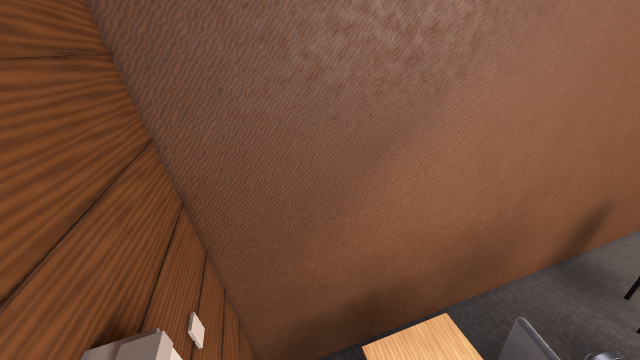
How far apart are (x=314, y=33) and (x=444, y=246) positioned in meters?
1.807

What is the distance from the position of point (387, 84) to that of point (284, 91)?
20.41 inches

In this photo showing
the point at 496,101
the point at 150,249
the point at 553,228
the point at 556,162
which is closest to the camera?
the point at 150,249

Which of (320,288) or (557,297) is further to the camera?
(557,297)

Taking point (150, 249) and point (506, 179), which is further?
point (506, 179)

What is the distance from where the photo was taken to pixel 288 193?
136.8cm

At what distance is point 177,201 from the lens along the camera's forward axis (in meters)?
1.173

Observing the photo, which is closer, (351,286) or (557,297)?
(351,286)

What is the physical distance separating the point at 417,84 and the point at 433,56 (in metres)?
0.145

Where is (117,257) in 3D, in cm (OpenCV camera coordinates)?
(-53.7, 20.5, 66.4)

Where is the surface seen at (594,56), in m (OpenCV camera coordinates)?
(1.711, -0.770, 1.561)

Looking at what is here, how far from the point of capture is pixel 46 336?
1.421 feet

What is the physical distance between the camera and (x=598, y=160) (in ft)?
6.847

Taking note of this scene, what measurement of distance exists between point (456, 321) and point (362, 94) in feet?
7.658

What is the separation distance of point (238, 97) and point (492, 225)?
2158mm

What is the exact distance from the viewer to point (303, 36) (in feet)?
3.438

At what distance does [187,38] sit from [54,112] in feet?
1.755

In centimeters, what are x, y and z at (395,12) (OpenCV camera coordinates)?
(33.5, -74.2, 111.0)

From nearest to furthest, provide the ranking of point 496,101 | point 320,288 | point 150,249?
1. point 150,249
2. point 496,101
3. point 320,288

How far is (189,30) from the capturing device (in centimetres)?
93.1

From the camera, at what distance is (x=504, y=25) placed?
1.290 m

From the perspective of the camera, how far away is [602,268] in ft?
8.647

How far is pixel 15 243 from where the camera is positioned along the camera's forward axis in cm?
42.1
